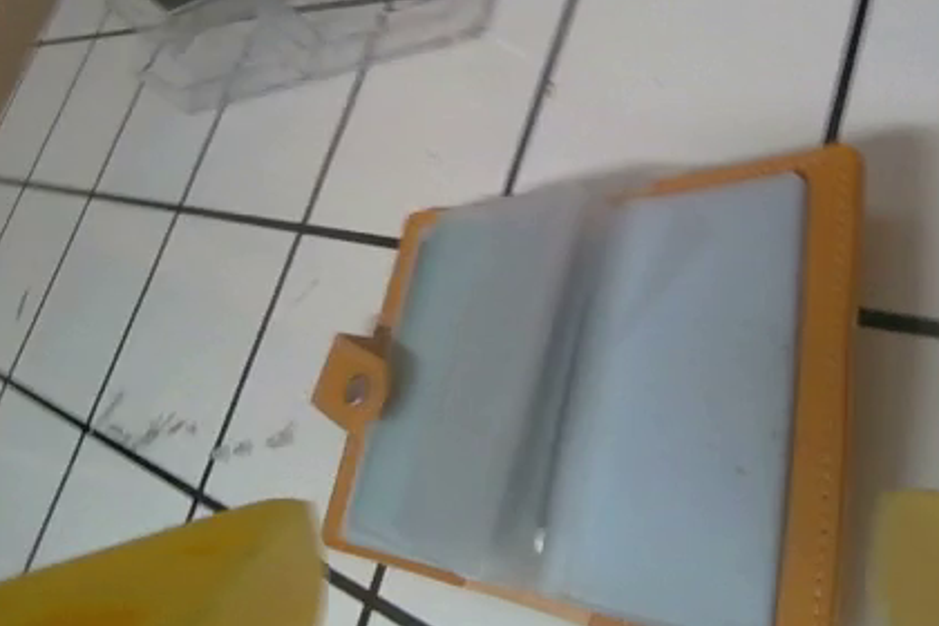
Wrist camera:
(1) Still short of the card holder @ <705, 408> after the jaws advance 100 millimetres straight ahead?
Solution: no
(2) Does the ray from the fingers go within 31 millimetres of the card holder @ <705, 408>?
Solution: no
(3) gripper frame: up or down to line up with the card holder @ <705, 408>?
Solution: down
